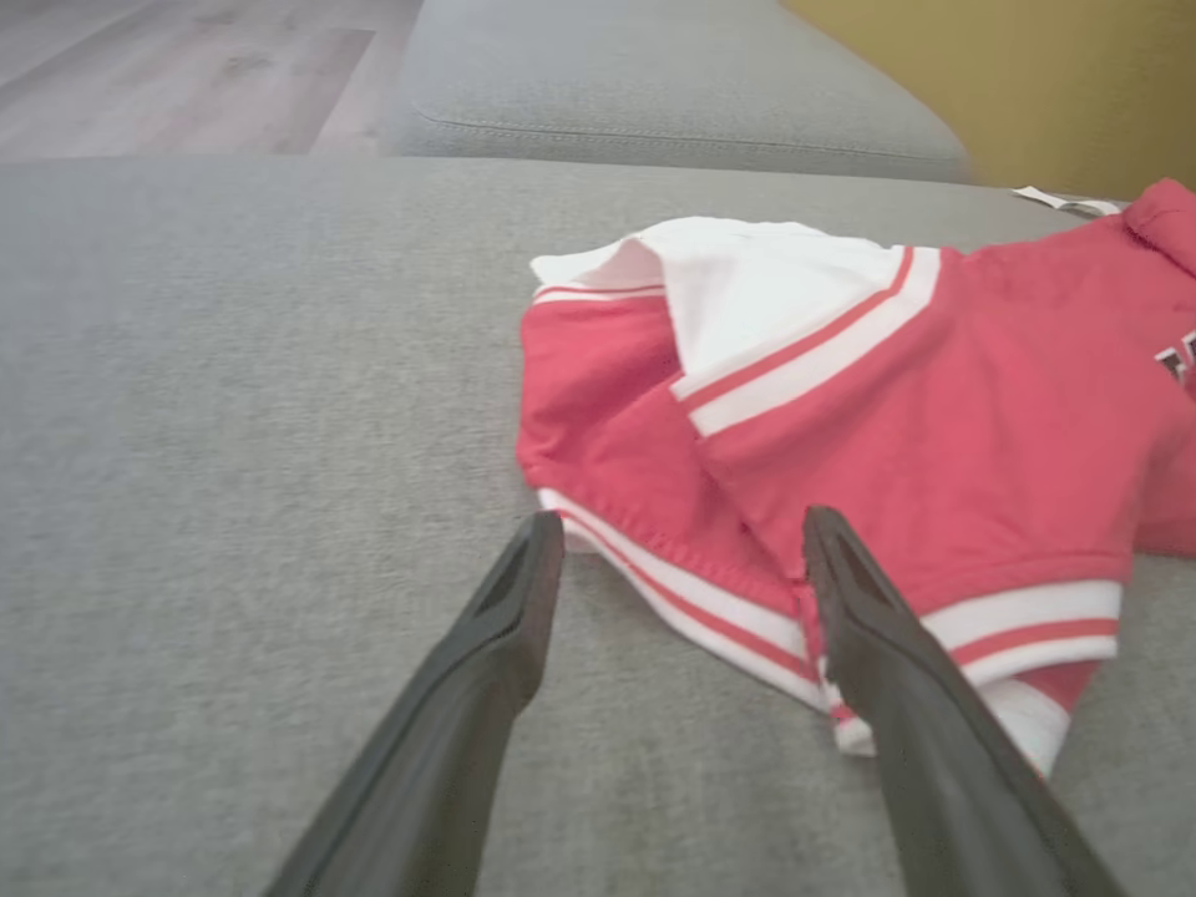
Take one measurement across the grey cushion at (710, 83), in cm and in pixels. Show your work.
Real size ≈ 49.1 cm
Edges: (404, 69), (906, 93)
Apparent size = √((906 - 404)² + (93 - 69)²) = 503 px
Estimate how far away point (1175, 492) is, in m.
0.168
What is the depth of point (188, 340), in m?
0.179
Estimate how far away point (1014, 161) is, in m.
0.596
